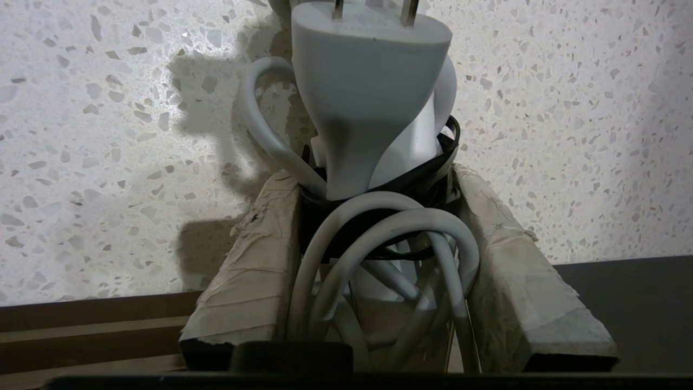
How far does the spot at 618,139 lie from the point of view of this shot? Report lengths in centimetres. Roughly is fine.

Estimated at 16 cm.

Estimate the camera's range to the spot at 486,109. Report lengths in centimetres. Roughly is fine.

It's 14 cm away.

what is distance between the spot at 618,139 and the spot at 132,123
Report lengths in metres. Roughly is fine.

approx 0.20 m

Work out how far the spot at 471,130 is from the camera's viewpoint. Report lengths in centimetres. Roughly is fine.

14 cm or so.

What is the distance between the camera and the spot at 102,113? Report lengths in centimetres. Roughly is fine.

Roughly 11 cm.

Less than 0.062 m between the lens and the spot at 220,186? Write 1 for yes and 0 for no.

0

